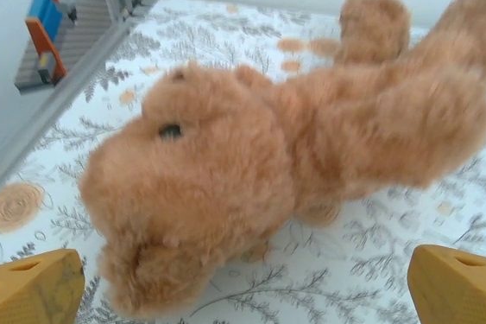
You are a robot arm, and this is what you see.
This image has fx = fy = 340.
**Question:** Is the brown teddy at x=268, y=163 within a radius of 3.9 cm around the gripper fingertips?
[a] Yes [b] No
**Answer:** b

